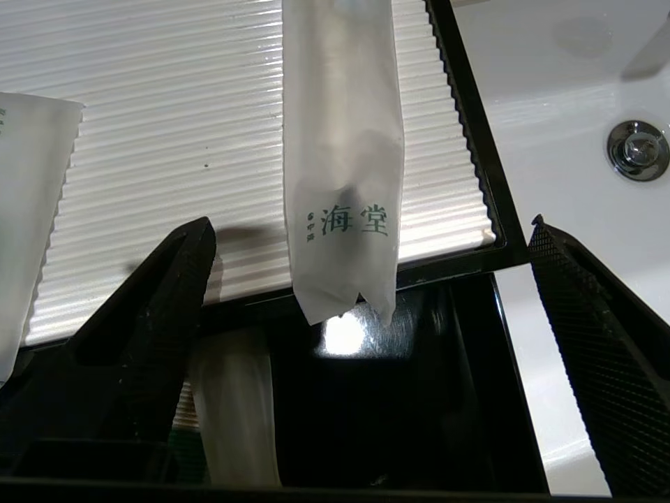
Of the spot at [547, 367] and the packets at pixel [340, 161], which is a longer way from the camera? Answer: The spot at [547, 367].
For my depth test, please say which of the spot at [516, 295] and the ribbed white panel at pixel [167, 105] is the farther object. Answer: The spot at [516, 295].
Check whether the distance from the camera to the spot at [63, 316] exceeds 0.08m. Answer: Yes.
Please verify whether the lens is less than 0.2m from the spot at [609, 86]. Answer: No.
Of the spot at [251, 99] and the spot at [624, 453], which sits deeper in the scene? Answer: The spot at [251, 99].
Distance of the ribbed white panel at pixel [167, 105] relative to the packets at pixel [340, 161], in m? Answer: Around 0.064m.
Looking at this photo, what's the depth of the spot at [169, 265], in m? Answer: Around 0.099m.
